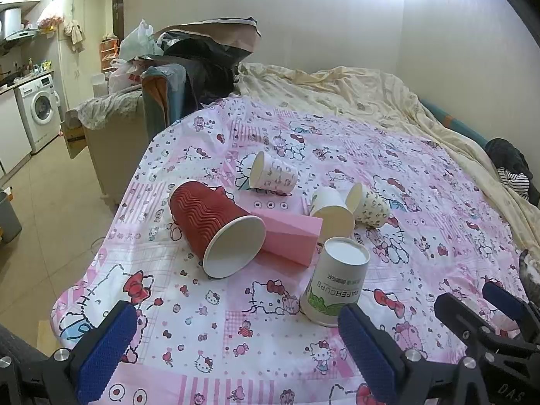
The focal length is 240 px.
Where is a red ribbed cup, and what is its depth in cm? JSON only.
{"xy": [201, 212], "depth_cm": 27.0}
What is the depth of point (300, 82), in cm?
126.9
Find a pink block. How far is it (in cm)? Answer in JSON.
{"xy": [292, 236], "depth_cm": 29.1}
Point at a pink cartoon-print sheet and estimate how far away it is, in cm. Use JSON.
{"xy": [225, 376], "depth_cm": 19.1}
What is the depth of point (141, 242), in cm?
33.2
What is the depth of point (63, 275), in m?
0.840
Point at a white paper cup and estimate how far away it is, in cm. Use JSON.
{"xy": [337, 281], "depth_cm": 22.5}
